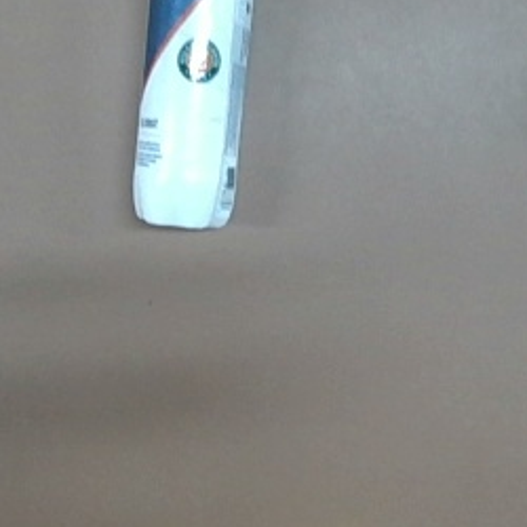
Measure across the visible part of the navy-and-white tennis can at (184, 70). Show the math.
True size ~ 6.9 cm
Edges: (146, 67), (245, 75)
Size in pixels = sqrt((245 - 146)**2 + (75 - 67)**2) = 99 px
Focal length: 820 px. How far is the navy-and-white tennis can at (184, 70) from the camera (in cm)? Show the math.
Depth = focal length * true size / size in pixels = 820 * 6.9 / 99 = 57.2 cm
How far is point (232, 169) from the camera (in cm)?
58.8
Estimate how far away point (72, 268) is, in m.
0.65
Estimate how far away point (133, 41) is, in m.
0.62
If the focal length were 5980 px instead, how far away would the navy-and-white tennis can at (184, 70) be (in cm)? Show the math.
Depth = focal length * true size / size in pixels = 5980 * 6.9 / 99 = 416.8 cm
